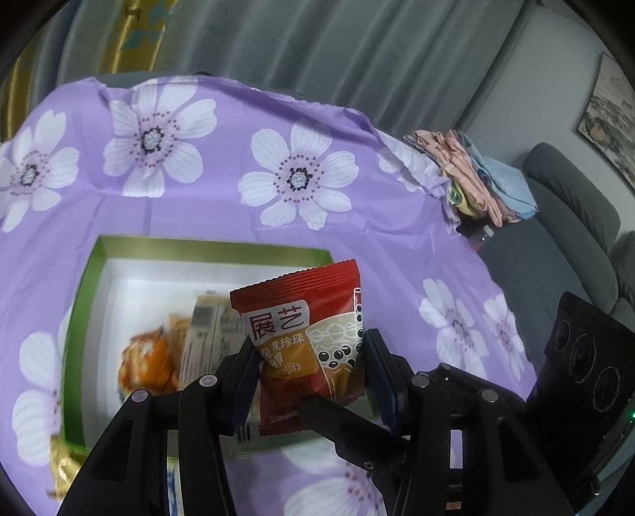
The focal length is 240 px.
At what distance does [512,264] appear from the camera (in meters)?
0.57

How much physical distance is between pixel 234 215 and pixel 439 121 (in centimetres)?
119.1

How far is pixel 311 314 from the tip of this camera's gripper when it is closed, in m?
0.03

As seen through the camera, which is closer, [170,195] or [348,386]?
[348,386]

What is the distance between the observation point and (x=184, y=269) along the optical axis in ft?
0.80

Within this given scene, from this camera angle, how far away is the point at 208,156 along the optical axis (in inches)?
14.61

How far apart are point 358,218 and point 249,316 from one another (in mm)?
425

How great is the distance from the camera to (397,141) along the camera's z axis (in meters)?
0.48

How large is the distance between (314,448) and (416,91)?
4.173 feet

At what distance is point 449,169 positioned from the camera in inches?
22.33

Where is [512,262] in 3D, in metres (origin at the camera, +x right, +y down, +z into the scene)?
(0.609, -0.026, 0.572)

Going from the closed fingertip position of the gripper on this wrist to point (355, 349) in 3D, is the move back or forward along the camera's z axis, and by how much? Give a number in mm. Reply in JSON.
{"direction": "back", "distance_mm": 19}

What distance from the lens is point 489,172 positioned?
59.2cm

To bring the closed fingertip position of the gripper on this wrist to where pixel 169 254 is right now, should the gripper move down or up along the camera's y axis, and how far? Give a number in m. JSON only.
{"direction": "up", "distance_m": 0.052}

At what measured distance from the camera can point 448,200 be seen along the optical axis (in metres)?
0.60

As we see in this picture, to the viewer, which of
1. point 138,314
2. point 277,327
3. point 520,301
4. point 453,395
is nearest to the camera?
point 453,395

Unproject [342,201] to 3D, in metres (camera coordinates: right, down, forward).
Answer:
(0.057, -0.145, 0.490)

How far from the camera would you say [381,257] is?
0.45 m

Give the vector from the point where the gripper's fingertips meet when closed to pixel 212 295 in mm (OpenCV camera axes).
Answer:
(-97, -11, 86)

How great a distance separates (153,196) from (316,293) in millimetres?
415

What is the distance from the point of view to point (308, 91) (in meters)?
0.73

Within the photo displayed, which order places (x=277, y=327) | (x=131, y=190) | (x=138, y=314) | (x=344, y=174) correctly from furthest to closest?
(x=344, y=174), (x=131, y=190), (x=138, y=314), (x=277, y=327)

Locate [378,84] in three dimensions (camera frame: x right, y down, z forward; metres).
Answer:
(0.262, -0.773, 0.768)

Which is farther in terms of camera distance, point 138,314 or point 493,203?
point 493,203

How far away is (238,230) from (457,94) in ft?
4.25

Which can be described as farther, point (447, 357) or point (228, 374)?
point (447, 357)

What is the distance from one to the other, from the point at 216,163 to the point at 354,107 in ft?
2.44
